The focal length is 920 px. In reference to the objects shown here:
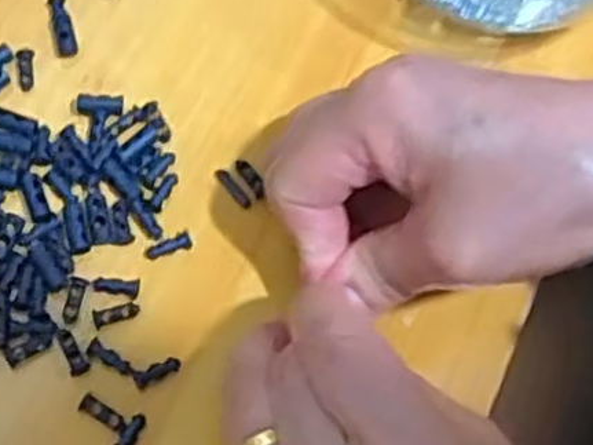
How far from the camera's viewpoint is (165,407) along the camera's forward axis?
311 millimetres

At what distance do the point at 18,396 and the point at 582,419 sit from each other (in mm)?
195

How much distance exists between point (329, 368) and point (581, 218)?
8.3 cm

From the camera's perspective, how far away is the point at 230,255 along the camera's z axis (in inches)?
13.24

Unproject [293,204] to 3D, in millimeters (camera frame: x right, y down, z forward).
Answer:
(-1, -6, 302)

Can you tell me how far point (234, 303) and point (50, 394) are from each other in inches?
2.83

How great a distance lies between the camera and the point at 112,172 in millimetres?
338

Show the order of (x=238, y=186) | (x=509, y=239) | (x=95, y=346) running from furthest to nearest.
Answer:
(x=238, y=186) → (x=95, y=346) → (x=509, y=239)

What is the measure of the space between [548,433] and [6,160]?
8.50 inches

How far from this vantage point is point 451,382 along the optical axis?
34.2 centimetres

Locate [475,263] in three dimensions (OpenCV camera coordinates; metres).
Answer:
(0.050, 0.011, 0.275)

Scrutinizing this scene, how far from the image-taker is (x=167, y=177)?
13.47 inches

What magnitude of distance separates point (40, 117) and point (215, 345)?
0.11 metres

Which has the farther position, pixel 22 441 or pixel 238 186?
pixel 238 186

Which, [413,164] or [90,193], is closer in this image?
[413,164]

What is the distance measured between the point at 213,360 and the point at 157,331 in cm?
2.2

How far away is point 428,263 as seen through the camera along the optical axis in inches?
11.10

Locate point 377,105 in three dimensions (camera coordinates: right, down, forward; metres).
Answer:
(0.024, -0.035, 0.282)

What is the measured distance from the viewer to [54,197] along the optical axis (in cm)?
33.2

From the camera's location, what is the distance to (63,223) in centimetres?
32.7

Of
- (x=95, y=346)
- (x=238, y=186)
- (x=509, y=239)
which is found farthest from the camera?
(x=238, y=186)

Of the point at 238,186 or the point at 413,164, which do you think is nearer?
the point at 413,164

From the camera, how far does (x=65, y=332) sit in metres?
0.31
